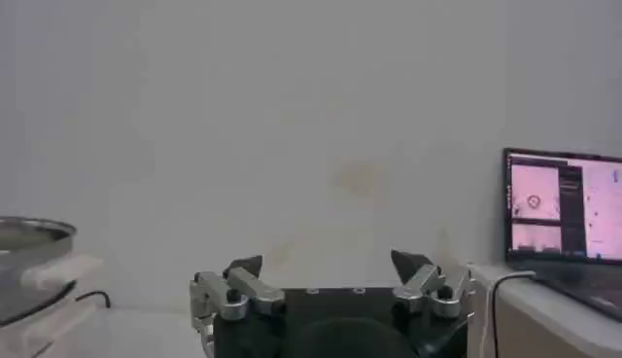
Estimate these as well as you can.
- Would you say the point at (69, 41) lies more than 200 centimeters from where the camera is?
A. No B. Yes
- A
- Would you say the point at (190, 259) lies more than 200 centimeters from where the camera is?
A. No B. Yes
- A
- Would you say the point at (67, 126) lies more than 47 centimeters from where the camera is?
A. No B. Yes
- B
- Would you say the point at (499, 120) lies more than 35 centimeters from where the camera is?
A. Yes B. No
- A
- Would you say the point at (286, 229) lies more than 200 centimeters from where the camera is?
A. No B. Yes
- A
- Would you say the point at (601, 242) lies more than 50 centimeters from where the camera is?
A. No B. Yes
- B
